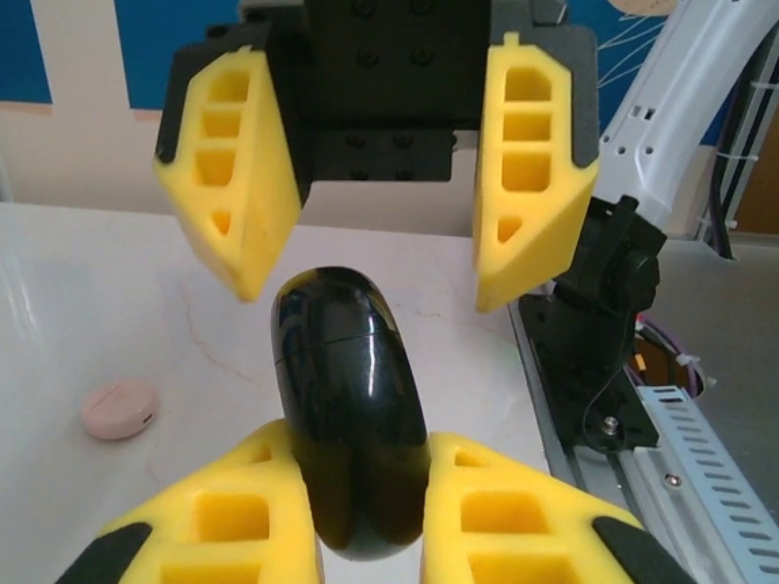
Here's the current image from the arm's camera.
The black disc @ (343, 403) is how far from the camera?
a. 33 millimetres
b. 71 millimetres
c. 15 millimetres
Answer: b. 71 millimetres
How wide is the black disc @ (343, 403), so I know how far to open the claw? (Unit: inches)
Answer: 0.7 inches
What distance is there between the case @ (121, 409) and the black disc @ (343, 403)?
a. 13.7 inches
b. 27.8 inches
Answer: a. 13.7 inches
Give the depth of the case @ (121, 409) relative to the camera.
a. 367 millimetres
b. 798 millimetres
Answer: a. 367 millimetres
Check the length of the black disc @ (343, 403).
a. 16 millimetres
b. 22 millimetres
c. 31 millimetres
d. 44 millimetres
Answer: d. 44 millimetres
